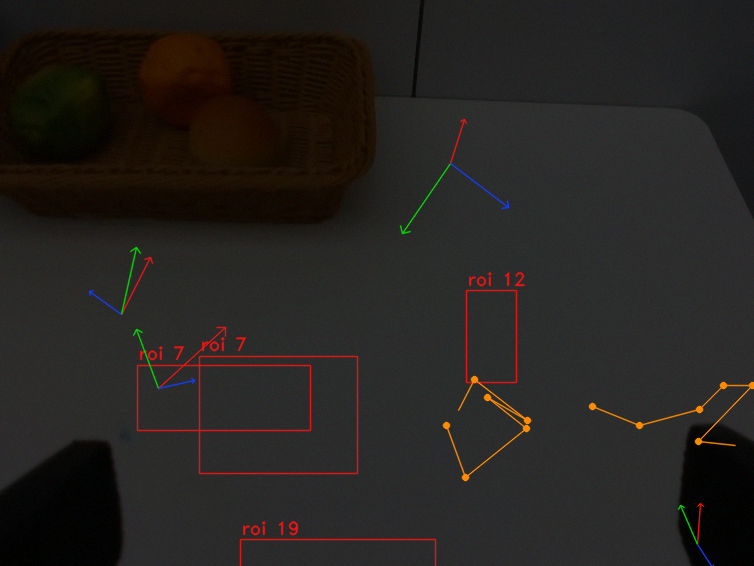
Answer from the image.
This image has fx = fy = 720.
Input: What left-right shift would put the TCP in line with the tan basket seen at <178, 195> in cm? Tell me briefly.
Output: Approximately 12.9 centimeters left.
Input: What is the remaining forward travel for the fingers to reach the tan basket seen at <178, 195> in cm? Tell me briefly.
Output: 38.5 centimeters from the fingertips.
